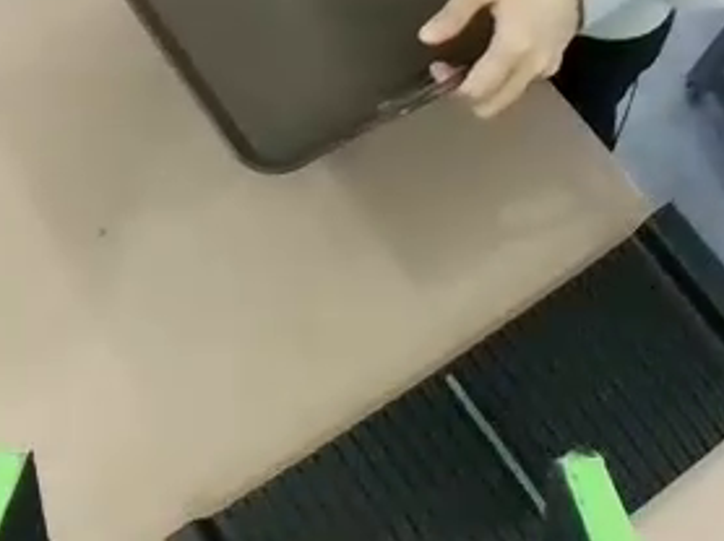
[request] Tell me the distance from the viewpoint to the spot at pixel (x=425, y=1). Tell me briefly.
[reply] From the lens, the spot at pixel (x=425, y=1) is about 68.4 cm away.
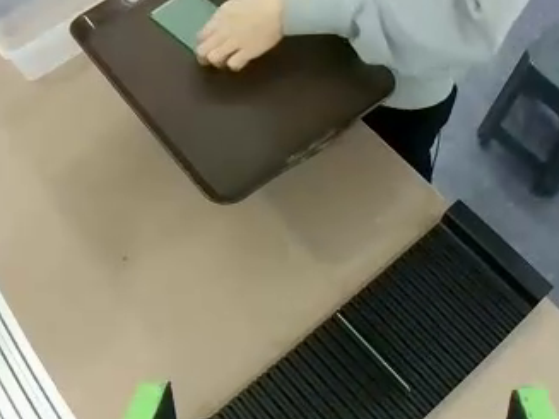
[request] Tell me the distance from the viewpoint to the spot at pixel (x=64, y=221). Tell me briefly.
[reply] From the lens, the spot at pixel (x=64, y=221) is about 90.1 cm away.
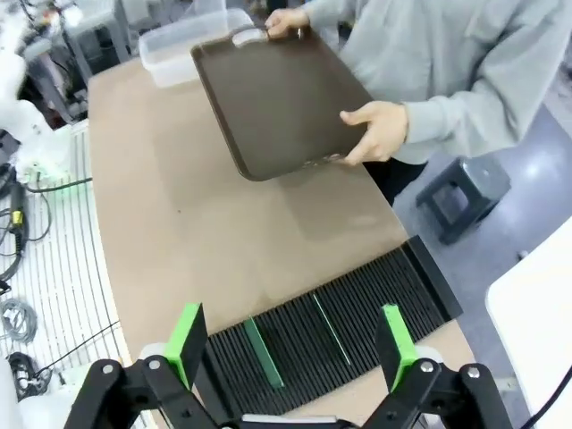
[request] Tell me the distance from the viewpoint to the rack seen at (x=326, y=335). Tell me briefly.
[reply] From the lens, the rack seen at (x=326, y=335) is about 52.6 cm away.
